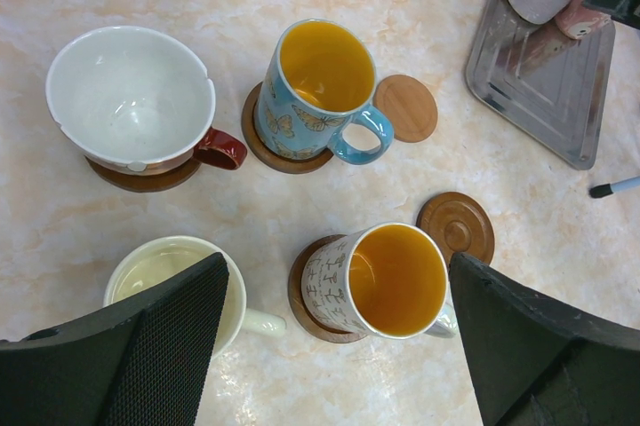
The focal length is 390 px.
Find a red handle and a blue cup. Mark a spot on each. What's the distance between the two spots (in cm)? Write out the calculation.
Red handle: at (220, 151), depth ≈ 30.6 cm
Blue cup: at (319, 82), depth ≈ 36.5 cm
Gap across the image ≈ 10.7 cm
Depth gap = 36.5 - 30.6 = 5.9 cm
Distance = sqrt(gap across the image^2 + depth gap^2) = sqrt(10.7^2 + 5.9^2) = 12.2 cm
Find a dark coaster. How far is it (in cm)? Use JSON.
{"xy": [330, 335], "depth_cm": 37.8}
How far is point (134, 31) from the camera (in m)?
0.29
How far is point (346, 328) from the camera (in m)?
0.32
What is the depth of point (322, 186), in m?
0.42
